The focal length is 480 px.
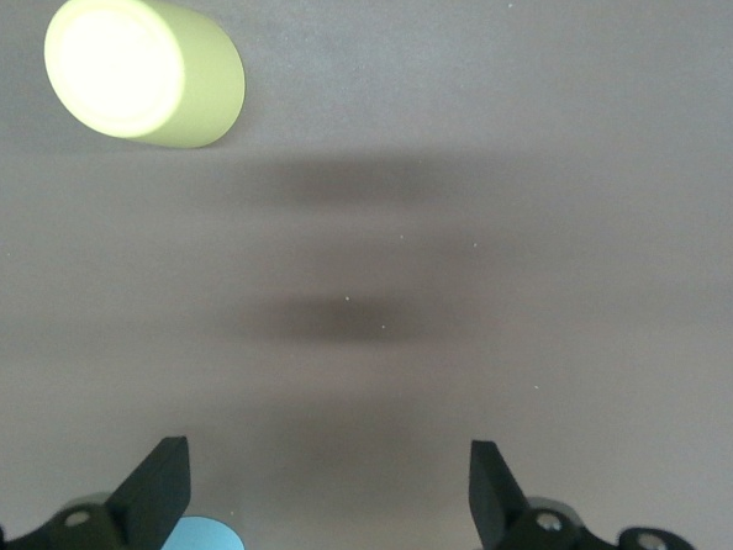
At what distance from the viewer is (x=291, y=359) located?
1.091ft

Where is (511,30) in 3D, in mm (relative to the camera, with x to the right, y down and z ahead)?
(83, -140, 272)

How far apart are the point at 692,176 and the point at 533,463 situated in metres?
0.234

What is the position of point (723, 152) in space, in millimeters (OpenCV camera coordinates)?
(225, -78, 299)

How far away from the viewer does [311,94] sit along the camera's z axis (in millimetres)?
278

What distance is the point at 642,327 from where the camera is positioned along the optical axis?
13.22 inches

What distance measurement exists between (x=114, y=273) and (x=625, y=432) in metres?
0.387

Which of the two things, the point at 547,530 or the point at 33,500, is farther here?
the point at 33,500

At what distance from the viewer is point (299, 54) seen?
10.68 inches

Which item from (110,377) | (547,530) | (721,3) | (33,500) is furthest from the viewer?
(33,500)

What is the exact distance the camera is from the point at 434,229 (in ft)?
1.008

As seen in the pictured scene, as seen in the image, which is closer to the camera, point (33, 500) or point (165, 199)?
point (165, 199)

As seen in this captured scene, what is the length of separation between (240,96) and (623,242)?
0.259 metres

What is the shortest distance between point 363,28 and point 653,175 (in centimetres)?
20.2

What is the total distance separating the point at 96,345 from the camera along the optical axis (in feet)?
1.061

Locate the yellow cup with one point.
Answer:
(141, 69)

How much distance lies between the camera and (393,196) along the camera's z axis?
0.982 feet

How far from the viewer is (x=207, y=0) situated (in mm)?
261
